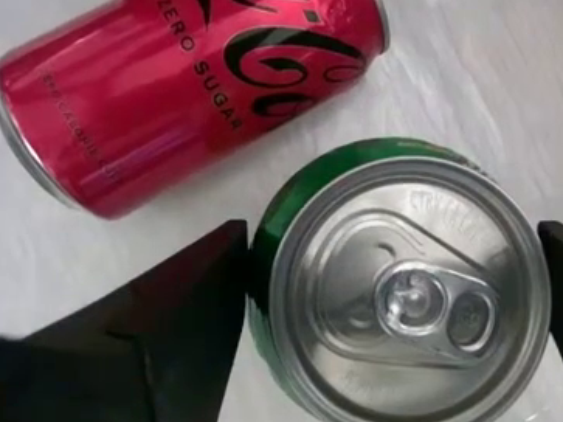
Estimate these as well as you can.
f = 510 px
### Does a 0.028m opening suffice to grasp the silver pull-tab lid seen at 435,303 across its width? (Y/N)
Y

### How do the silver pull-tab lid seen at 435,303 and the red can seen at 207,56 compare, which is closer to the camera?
the silver pull-tab lid

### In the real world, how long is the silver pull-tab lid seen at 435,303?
Around 2.4cm, longest side.

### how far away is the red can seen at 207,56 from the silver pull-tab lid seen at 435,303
It's about 10.0cm.

